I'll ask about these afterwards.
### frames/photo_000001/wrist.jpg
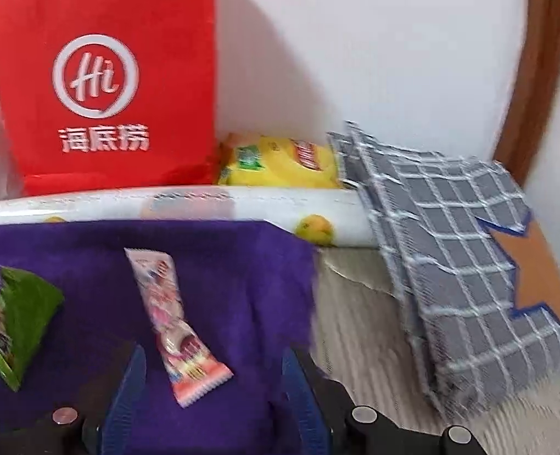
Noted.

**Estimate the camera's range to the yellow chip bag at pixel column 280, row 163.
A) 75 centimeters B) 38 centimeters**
B

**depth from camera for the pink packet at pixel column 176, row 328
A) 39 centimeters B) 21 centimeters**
B

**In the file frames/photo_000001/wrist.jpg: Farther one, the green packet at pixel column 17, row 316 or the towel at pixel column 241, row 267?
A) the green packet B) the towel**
B

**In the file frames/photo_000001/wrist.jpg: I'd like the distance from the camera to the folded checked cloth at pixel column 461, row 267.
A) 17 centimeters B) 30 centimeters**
B

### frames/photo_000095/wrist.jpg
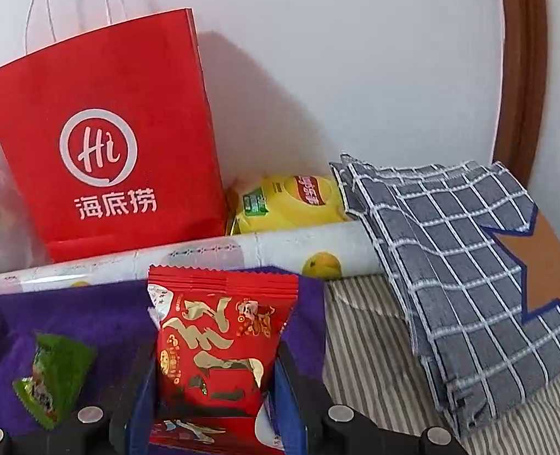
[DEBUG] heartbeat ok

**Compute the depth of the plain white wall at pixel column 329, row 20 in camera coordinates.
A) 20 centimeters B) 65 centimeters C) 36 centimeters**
C

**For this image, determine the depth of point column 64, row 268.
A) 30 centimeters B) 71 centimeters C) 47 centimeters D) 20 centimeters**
A

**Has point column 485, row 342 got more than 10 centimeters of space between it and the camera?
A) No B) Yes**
B

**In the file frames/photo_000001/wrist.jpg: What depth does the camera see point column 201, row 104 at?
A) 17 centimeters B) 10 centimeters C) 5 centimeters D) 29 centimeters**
D

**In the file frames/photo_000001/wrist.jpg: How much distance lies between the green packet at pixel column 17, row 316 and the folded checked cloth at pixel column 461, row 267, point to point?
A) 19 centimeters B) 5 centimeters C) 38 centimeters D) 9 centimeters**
C

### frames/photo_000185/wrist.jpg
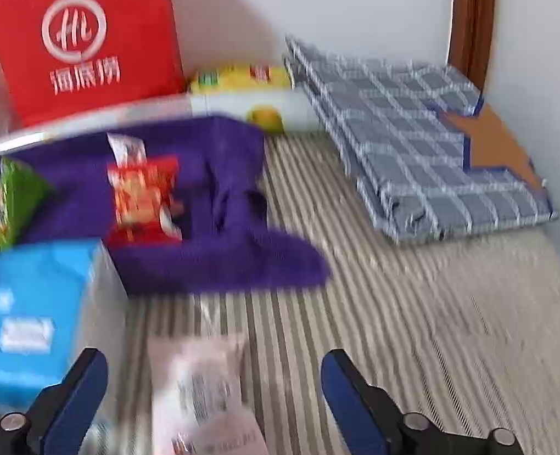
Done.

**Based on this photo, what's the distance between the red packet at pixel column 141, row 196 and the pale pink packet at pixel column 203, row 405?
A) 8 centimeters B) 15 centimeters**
B

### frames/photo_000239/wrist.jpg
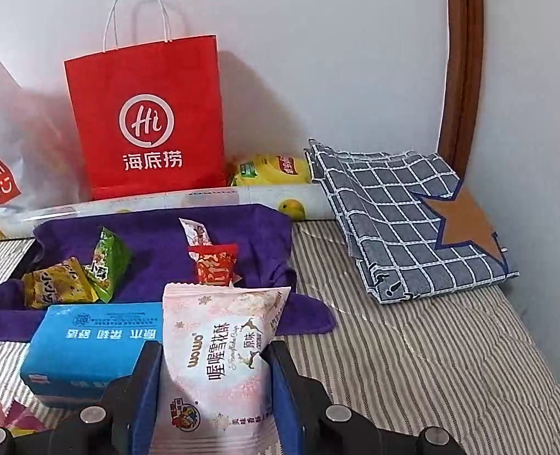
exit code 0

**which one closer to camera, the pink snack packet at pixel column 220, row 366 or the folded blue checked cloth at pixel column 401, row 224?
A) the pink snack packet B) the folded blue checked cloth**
A

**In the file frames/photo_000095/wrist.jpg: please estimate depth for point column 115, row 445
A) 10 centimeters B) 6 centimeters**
B

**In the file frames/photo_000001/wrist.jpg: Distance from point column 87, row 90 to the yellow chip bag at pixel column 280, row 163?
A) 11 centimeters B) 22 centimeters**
B

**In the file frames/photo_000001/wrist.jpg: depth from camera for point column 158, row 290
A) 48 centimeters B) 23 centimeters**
B

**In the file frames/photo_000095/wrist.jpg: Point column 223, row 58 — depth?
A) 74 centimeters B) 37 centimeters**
B

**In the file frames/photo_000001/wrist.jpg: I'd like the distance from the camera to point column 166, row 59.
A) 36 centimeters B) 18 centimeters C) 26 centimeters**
C

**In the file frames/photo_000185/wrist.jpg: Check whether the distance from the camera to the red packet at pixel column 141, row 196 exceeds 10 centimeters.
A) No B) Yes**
B

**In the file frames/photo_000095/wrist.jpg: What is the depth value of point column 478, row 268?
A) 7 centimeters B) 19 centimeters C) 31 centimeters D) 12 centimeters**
C

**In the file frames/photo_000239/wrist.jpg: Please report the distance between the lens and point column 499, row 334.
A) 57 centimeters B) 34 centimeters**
B

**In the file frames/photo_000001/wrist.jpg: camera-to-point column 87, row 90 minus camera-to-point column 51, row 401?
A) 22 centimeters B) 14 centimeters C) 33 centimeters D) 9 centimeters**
D

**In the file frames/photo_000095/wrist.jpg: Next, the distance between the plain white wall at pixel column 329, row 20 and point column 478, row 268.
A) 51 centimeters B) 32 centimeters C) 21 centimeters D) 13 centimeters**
B

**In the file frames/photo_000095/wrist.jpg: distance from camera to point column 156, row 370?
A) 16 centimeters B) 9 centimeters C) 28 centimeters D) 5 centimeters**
B

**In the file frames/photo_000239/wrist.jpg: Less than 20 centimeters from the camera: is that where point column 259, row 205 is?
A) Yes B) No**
B

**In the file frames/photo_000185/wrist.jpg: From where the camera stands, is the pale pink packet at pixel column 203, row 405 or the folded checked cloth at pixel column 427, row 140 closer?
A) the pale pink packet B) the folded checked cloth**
A

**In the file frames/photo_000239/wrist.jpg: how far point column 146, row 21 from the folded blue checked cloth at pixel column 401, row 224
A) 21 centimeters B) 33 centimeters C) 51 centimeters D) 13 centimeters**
C

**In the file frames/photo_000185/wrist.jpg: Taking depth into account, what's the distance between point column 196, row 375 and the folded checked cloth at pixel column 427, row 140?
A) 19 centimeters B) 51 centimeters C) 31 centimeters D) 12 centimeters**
C

